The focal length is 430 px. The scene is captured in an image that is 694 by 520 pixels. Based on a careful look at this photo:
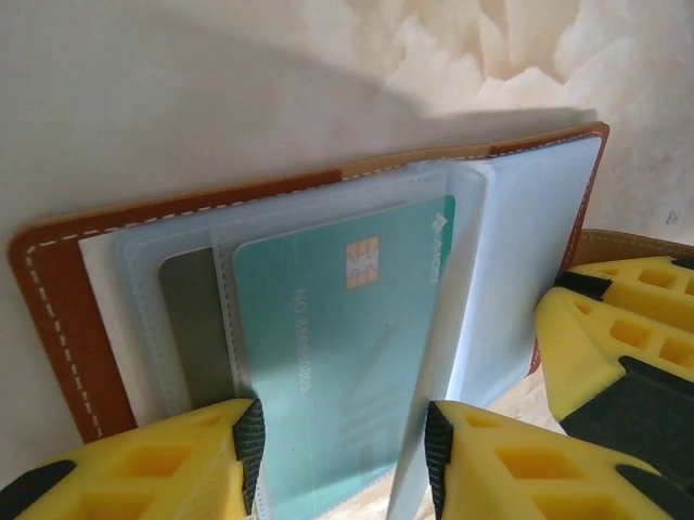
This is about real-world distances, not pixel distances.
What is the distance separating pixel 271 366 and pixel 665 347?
0.366ft

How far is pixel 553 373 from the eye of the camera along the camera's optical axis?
0.137 m

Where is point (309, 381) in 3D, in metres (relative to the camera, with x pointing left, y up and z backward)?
(0.007, -0.027, -0.098)

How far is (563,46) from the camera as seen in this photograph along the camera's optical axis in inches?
4.53

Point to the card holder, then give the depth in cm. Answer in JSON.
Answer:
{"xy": [60, 314], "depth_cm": 7.0}

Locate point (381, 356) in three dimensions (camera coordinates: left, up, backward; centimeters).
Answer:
(-1.0, -2.4, -10.8)

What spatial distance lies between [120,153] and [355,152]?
46 millimetres

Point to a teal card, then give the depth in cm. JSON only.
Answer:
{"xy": [337, 326], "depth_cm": 9.7}

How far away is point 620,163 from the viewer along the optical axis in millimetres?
159

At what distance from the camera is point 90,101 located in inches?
2.47

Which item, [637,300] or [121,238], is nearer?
[121,238]

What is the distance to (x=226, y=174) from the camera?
0.258 feet

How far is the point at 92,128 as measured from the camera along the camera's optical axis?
0.064 metres

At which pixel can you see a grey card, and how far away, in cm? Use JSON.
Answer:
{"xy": [196, 314], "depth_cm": 7.9}

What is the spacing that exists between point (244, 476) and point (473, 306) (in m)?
0.075

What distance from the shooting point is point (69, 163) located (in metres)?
0.064

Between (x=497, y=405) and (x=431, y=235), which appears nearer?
(x=431, y=235)

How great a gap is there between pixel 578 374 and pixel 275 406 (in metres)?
0.090

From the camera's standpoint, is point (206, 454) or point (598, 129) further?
point (598, 129)

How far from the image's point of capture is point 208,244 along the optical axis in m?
0.075
